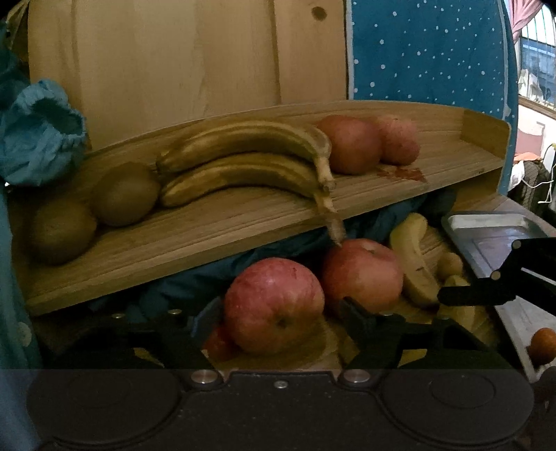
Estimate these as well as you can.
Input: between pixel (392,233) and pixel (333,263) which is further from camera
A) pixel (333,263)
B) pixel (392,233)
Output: B)
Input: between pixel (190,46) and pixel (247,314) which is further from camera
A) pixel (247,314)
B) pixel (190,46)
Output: B)
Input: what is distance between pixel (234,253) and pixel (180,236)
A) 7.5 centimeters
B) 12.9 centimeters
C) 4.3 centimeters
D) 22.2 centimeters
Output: C)
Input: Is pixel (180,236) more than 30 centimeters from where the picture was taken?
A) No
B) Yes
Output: A)
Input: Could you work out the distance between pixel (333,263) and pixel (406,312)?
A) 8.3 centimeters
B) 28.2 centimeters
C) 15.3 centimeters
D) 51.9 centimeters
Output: A)
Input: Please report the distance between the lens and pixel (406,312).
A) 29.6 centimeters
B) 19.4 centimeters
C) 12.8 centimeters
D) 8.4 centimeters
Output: B)
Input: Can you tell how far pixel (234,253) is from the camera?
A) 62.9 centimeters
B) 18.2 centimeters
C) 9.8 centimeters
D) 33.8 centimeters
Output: B)
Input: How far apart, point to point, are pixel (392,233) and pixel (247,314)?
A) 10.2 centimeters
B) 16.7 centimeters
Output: B)
